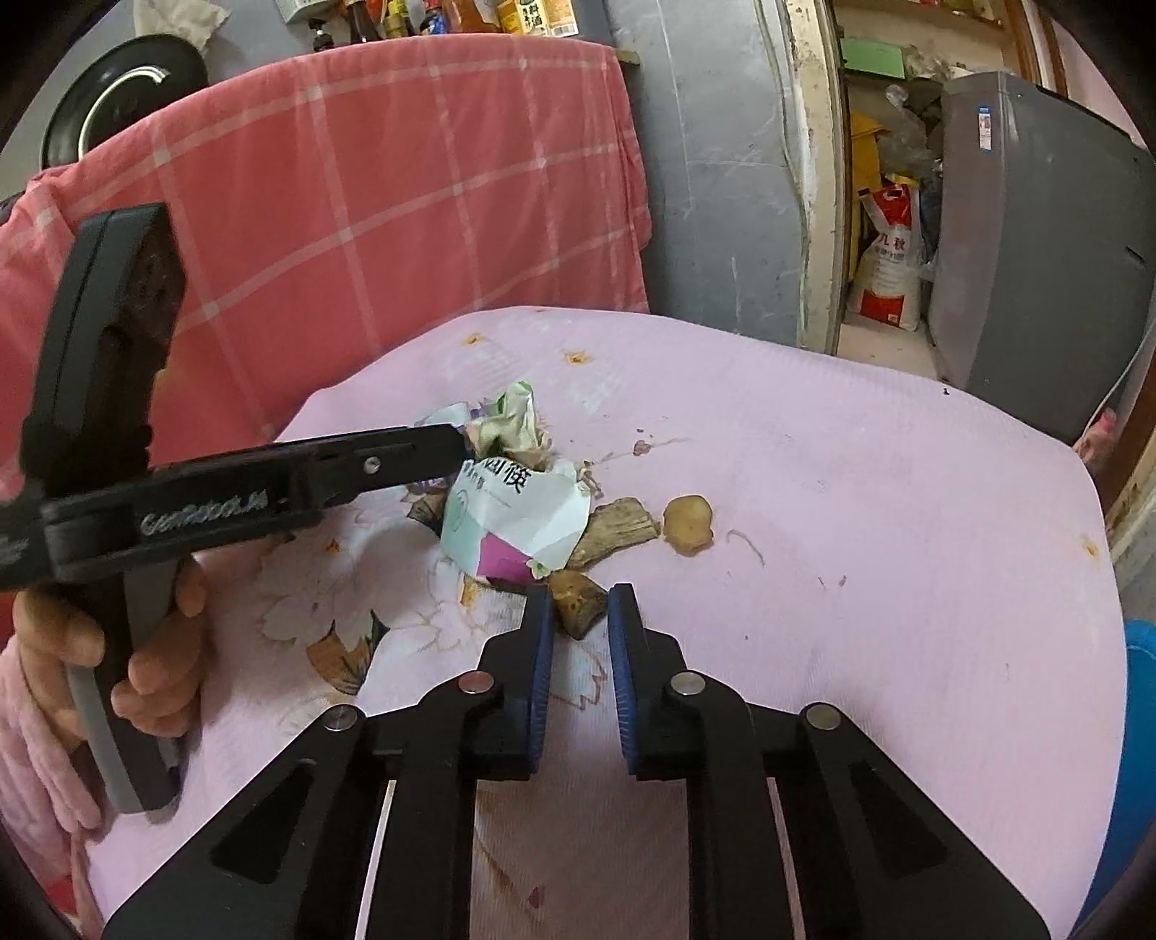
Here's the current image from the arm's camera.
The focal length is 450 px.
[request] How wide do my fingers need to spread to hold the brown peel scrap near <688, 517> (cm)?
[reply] about 1.6 cm
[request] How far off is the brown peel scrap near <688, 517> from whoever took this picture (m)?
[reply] about 0.147 m
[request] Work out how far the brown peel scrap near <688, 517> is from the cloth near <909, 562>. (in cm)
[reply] about 7.9 cm
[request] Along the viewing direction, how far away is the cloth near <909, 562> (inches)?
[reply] about 4.3 in
